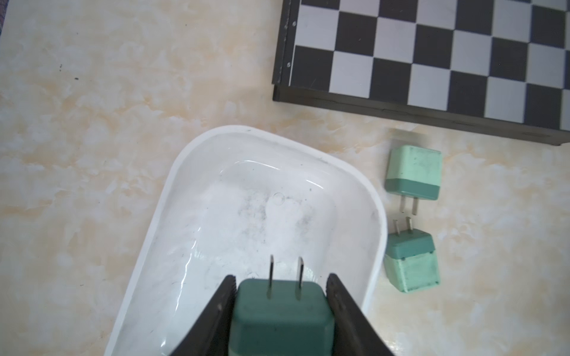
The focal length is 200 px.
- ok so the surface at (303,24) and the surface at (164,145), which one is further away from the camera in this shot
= surface at (164,145)
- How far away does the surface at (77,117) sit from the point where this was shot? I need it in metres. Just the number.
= 0.204
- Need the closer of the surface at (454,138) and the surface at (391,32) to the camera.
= surface at (391,32)
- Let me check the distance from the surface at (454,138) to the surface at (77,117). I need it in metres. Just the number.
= 0.396
